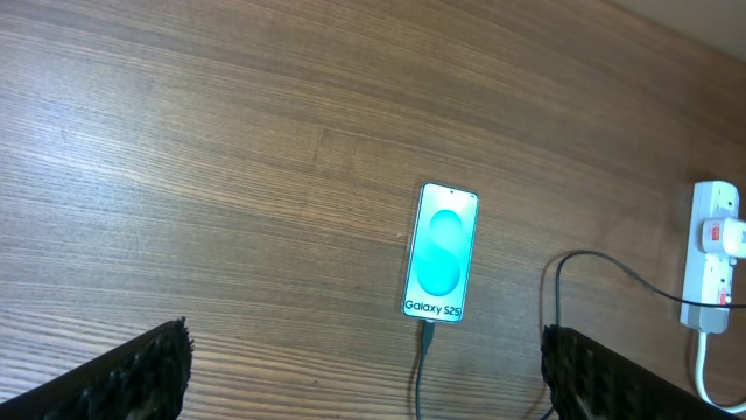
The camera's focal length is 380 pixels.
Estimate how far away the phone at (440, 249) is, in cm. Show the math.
True size ≈ 14.5 cm
Endpoints: (431, 318), (450, 187)
Size in pixels = √((450 - 431)² + (318 - 187)²) = 132 px
Depth = focal length × true size / size in pixels = 380 × 14.5 / 132 = 41.7 cm
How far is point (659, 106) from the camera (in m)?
0.534
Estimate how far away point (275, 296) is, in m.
0.371
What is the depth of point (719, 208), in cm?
51.5
